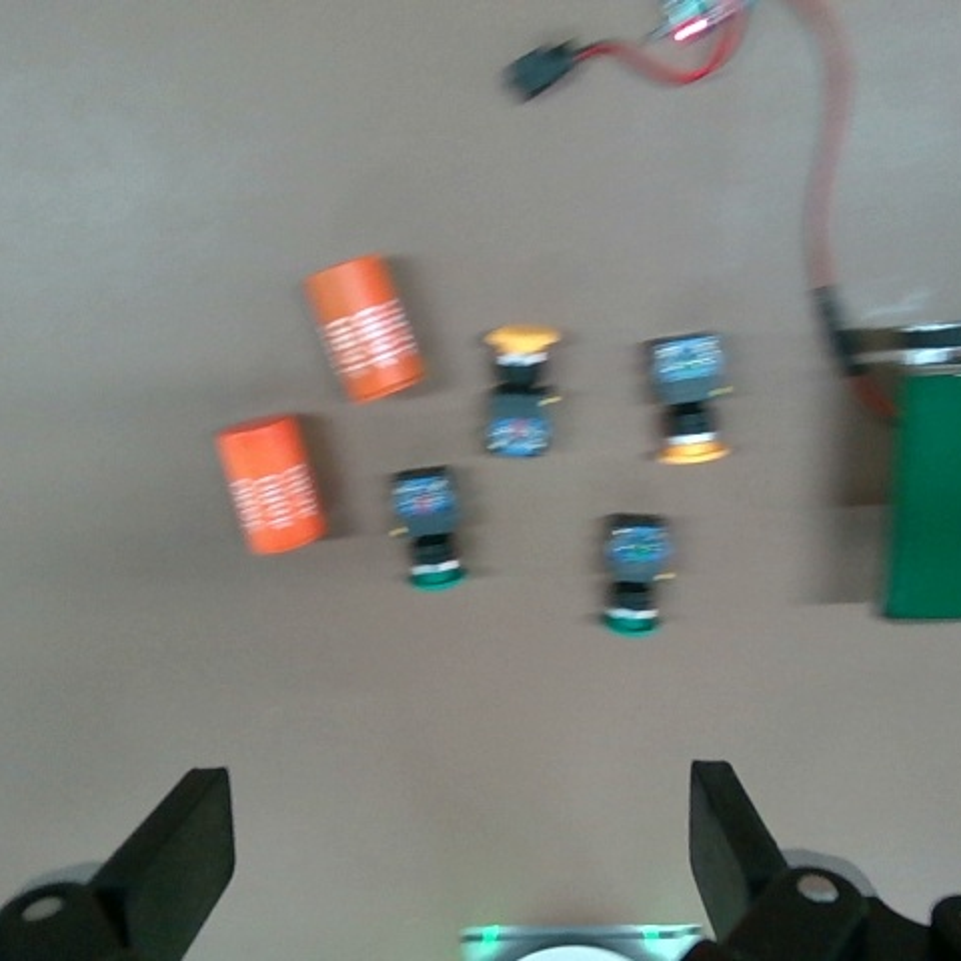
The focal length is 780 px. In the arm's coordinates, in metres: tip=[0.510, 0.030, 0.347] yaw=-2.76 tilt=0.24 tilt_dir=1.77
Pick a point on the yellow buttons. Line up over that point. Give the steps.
Yellow buttons: pixel (519, 391)
Spot straight below the gripper: (521, 417)
Error right in the image ≈ -0.001 m
Error up in the image ≈ 0.016 m
Image right, in the arm's axes = (cos(yaw), sin(yaw)) = (cos(-2.76), sin(-2.76)) = (-0.928, -0.372)
Image up, in the arm's axes = (-sin(yaw), cos(yaw)) = (0.372, -0.928)
Move = error right × image right + error up × image up = -0.001 × (-0.928, -0.372) + 0.016 × (0.372, -0.928) = (0.007, -0.014) m
Goal = tip + move = (0.510, 0.030) + (0.007, -0.014) = (0.517, 0.016) m
Length of the move = √(0.007² + (-0.014)²) = 0.016 m
Lined up before moving (within 0.02 m)? 0.016 < 0.02, so yes
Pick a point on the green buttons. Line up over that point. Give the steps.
Green buttons: pixel (431, 529)
Spot straight below the gripper: (521, 417)
Error right in the image ≈ -0.060 m
Error up in the image ≈ -0.073 m
Image right, in the arm's axes = (cos(yaw), sin(yaw)) = (cos(-2.76), sin(-2.76)) = (-0.928, -0.372)
Image up, in the arm's axes = (-sin(yaw), cos(yaw)) = (0.372, -0.928)
Move = error right × image right + error up × image up = -0.060 × (-0.928, -0.372) + (-0.073) × (0.372, -0.928) = (0.029, 0.090) m
Goal = tip + move = (0.510, 0.030) + (0.029, 0.090) = (0.539, 0.120) m
Length of the move = √(0.029² + 0.090²) = 0.095 m
Lined up before moving (within 0.02 m)? 0.095 ≥ 0.02, so no
